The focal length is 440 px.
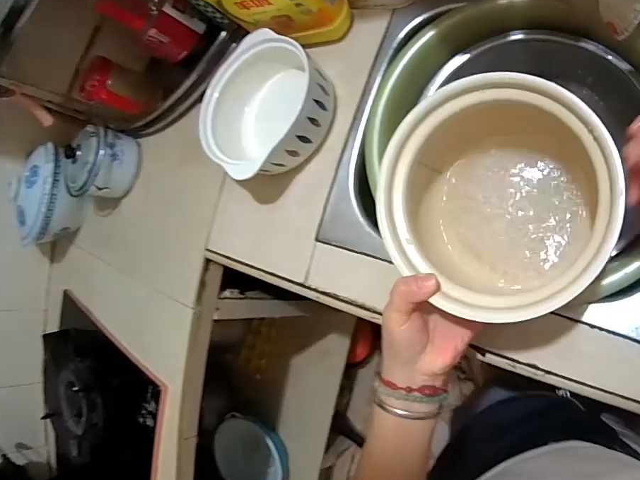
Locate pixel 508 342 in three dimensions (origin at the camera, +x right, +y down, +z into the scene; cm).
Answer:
(18.8, 10.3, 39.7)

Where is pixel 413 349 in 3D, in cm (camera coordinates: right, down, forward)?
(7.2, 8.5, 32.4)

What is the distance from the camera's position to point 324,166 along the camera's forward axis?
0.543m

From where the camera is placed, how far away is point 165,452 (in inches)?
25.94

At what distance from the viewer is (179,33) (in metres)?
0.669

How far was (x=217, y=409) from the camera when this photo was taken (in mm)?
1369

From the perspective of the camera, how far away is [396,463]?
0.340 m

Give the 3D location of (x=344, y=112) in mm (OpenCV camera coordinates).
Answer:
(26, -163, 538)

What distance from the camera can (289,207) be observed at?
56.1 centimetres

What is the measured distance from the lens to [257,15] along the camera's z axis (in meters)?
0.522

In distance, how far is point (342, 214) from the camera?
0.531m

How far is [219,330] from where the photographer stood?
1310mm
